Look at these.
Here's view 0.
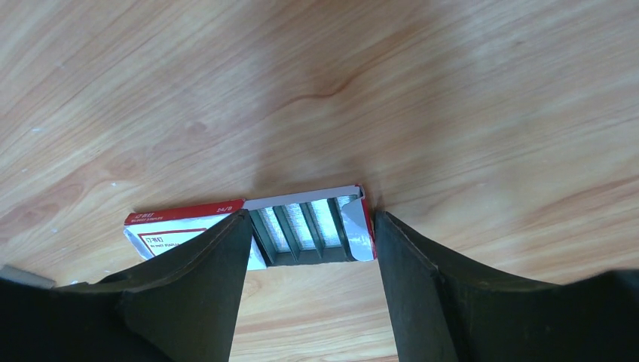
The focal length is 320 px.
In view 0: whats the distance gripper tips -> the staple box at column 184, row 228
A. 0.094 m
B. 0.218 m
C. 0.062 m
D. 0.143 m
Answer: C. 0.062 m
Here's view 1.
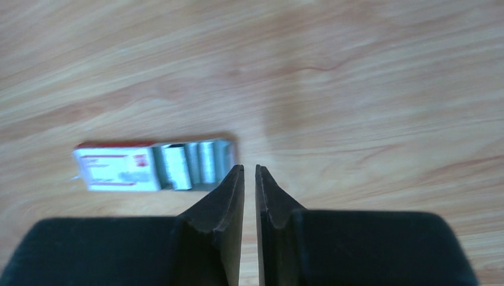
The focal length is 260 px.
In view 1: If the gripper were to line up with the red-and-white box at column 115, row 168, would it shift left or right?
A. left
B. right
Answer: A. left
